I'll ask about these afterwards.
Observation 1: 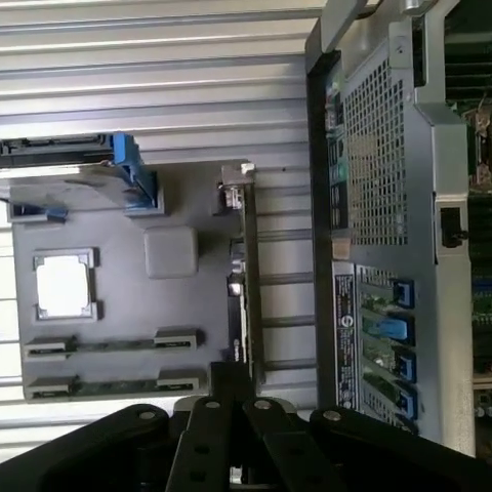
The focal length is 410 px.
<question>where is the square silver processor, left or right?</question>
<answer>left</answer>
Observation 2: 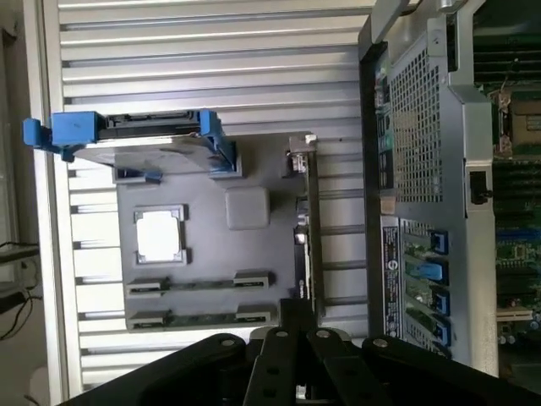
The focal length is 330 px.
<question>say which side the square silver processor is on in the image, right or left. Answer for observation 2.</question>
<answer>left</answer>
